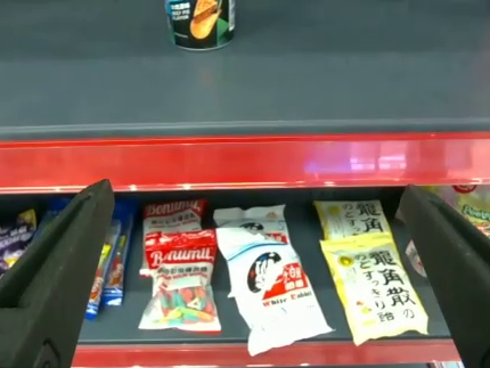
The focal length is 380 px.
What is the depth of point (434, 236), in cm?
10.8
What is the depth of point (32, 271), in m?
0.087
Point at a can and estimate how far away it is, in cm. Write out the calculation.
Pixel: (201, 17)
Endpoints: (170, 25), (234, 25)
Size in the image = 234 - 170 = 64 px
Actual size: about 5.4 cm
Depth = focal length * actual size / size in the image = 380 * 5.4 / 64 = 32.1 cm
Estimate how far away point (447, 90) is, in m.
0.260
